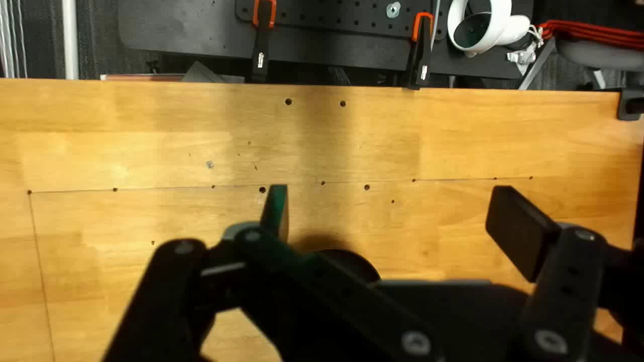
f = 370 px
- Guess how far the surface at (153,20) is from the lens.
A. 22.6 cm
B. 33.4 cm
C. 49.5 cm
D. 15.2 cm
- C.
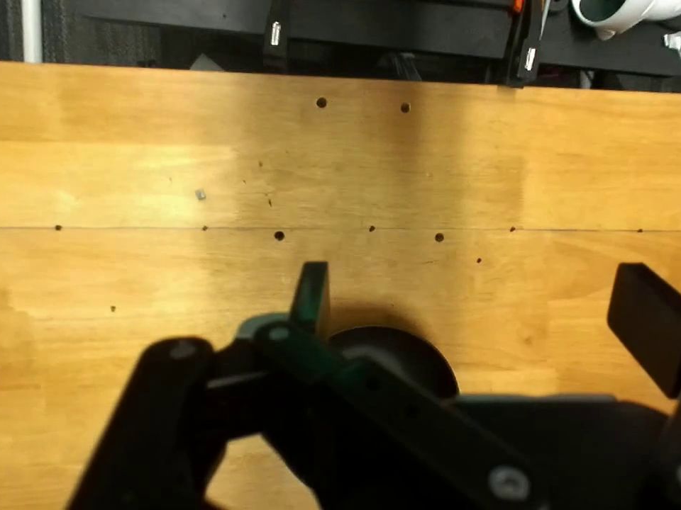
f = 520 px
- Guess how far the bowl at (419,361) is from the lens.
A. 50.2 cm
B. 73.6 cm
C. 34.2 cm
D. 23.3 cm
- A.
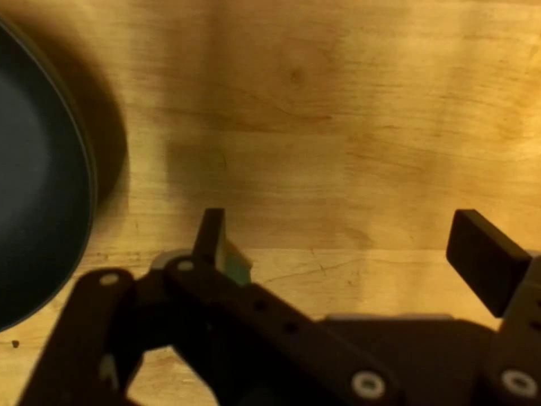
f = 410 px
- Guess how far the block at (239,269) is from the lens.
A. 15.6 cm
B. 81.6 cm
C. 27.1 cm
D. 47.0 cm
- C.
